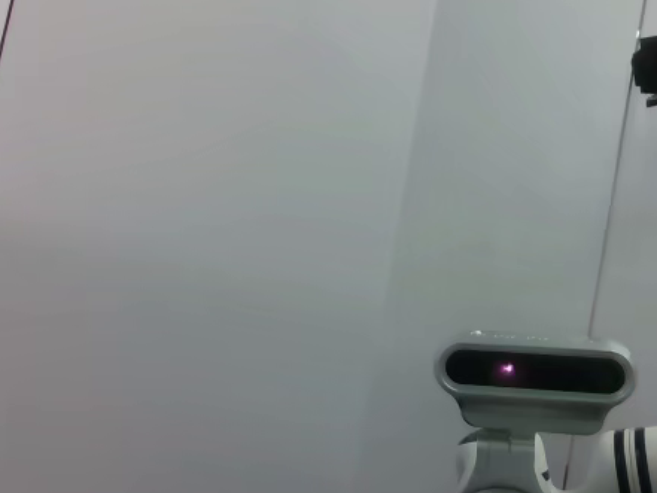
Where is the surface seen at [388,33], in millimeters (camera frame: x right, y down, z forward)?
(58, -205, 884)

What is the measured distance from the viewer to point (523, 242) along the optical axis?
4.758 feet

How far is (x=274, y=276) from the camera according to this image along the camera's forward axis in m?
0.844

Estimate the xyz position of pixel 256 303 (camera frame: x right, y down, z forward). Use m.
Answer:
(-0.066, 0.052, 0.840)

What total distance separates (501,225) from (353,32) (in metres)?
0.650

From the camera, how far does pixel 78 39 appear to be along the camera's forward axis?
869 millimetres

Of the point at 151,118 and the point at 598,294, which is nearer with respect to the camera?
the point at 151,118

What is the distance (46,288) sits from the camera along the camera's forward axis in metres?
0.835

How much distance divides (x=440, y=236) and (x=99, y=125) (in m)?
0.719

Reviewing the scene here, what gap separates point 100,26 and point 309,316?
335 mm

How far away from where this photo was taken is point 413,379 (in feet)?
4.649

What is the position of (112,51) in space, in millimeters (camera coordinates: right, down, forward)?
(-201, -182, 869)

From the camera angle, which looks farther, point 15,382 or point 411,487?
point 411,487

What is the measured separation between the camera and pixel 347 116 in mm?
870

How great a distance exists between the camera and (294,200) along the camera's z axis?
85.5 centimetres

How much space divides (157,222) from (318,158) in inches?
6.34

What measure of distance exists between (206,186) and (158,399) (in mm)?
201

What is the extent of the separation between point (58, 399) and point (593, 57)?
1.058 m

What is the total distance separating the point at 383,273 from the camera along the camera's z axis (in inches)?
33.38

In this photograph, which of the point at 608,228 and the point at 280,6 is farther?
the point at 608,228

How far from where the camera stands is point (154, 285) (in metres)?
0.839
